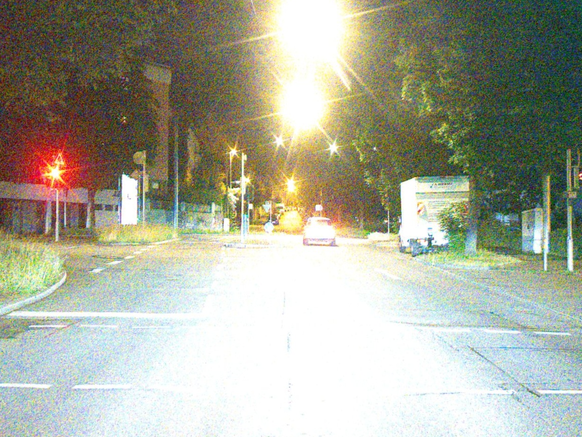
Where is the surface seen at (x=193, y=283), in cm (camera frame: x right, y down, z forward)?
(-220, 140, 1851)

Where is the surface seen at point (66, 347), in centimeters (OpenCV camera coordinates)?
(-262, 143, 964)

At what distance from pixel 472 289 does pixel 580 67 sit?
10494 millimetres

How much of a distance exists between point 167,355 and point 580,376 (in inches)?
171

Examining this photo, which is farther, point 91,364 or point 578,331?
point 578,331

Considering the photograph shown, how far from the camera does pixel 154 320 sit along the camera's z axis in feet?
40.2

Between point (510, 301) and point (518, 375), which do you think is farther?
point (510, 301)

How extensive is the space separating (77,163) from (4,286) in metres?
33.4

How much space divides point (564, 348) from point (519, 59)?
784 inches

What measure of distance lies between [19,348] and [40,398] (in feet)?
9.56

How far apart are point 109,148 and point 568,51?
29.1m

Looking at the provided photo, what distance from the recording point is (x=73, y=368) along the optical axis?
8.36m

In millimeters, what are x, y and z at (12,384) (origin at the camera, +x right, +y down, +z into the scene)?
(-2540, 1443, 7545)

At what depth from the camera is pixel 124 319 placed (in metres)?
12.1

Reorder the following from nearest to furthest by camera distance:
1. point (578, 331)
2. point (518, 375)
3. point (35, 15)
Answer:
point (518, 375) < point (578, 331) < point (35, 15)

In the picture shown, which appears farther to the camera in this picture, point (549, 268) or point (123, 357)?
point (549, 268)

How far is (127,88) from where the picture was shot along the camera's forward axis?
50.5 metres

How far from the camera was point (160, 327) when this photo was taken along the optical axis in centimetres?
1139

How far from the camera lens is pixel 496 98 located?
2844cm

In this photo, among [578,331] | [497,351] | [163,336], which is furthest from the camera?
[578,331]

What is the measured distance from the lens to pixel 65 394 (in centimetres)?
710

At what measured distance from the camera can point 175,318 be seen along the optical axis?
1233cm

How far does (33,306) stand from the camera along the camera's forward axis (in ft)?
45.1
